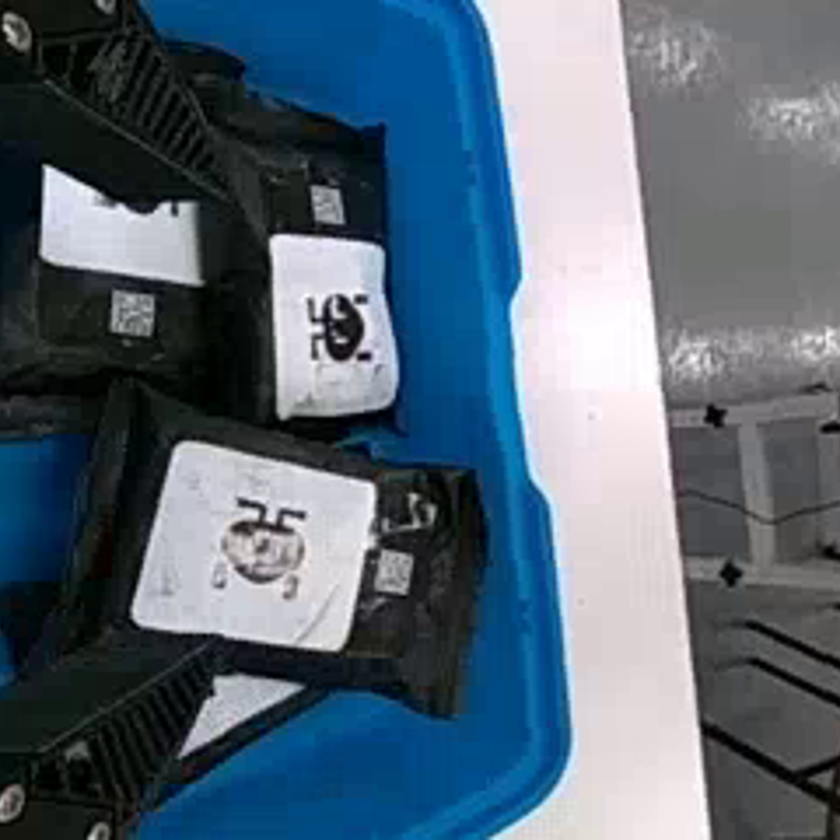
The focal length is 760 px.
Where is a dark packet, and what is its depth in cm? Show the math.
Pixel: (264, 540)
Edges: (85, 520), (478, 590)
Size in pixels = √((478 − 85)² + (590 − 520)²) = 399 px
Real size ≈ 13.3 cm
Depth = focal length × real size ÷ size in pixels = 760 × 13.3 ÷ 399 = 25.3 cm
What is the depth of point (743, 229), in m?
2.037
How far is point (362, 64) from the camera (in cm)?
30.6
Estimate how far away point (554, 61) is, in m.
0.435
